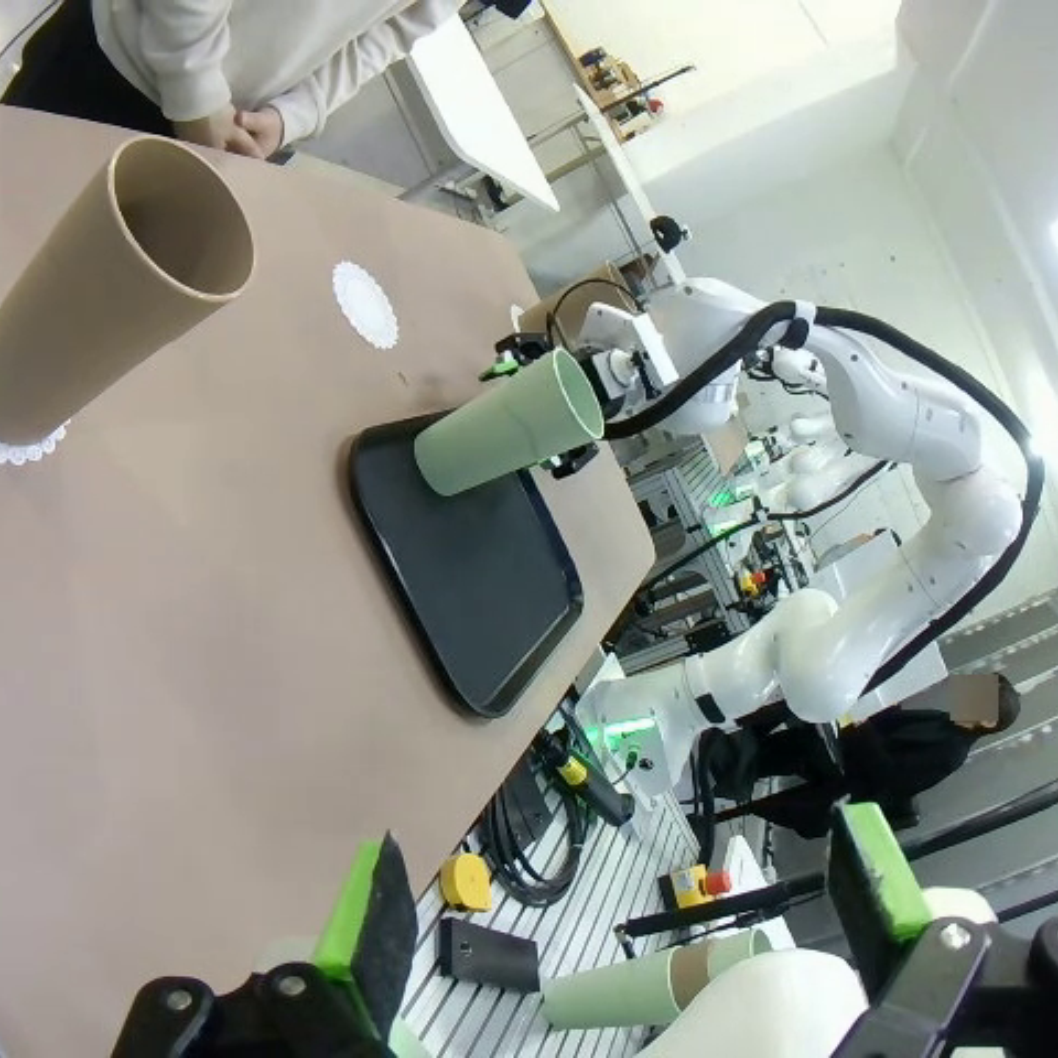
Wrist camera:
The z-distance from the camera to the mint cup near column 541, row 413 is 64.7 cm.
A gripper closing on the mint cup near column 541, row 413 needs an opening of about 7.4 cm.
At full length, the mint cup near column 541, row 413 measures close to 16.8 cm.
